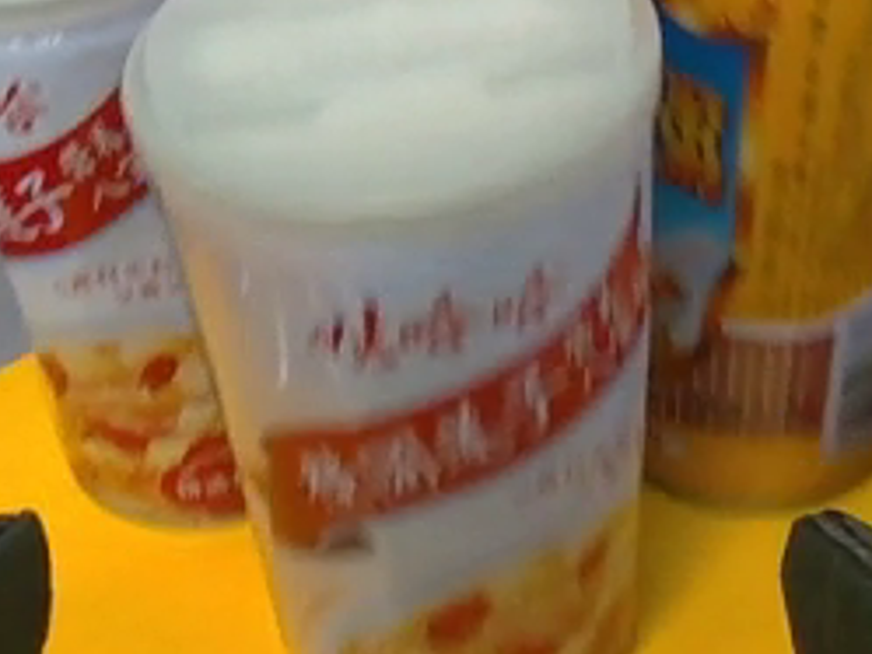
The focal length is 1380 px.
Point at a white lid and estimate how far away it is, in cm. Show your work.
Location: (369, 71)
Edge pixels: (123, 87), (658, 54)
Apparent size = √((658 - 123)² + (87 - 54)²) = 536 px
Physical size ≈ 6.5 cm
Depth = focal length · physical size / apparent size = 1380 · 6.5 / 536 = 16.7 cm
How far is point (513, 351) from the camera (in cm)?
16.6
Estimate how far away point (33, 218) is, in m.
0.216
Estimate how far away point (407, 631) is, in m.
0.203
